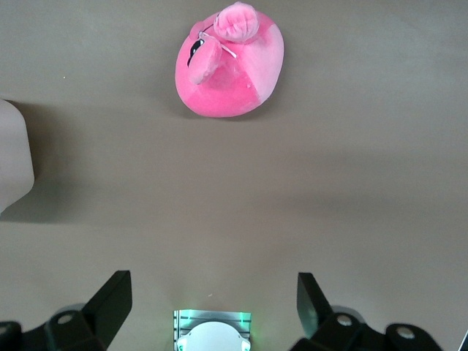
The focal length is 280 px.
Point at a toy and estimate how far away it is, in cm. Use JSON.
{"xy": [229, 60], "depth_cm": 37.8}
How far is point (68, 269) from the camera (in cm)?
65.4
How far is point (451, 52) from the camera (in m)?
0.516
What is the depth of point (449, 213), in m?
0.623
